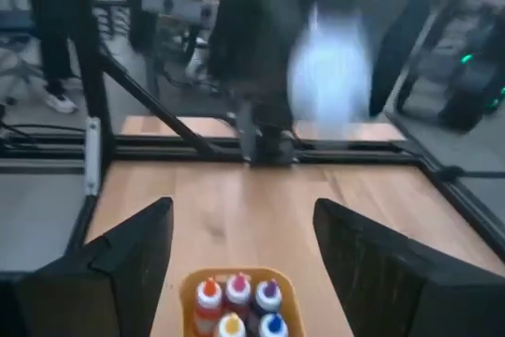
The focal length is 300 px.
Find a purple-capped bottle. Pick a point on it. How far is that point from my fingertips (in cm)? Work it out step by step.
Where the fingertips would meet: pixel (242, 220), depth ≈ 10.9 cm
Purple-capped bottle: pixel (266, 304), depth ≈ 34.5 cm
Ahead = object depth - fingertip depth = 34.5 - 10.9 = 23.6 cm
Right of the fingertips ≈ 5.0 cm
Down from the fingertips ≈ 13.7 cm
Distance = √(ahead² + right² + down²) = √(23.6² + 5.0² + 13.7²) = 27.7 cm
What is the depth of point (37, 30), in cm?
242.2
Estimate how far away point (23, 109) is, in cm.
254.2
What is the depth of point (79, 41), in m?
0.525
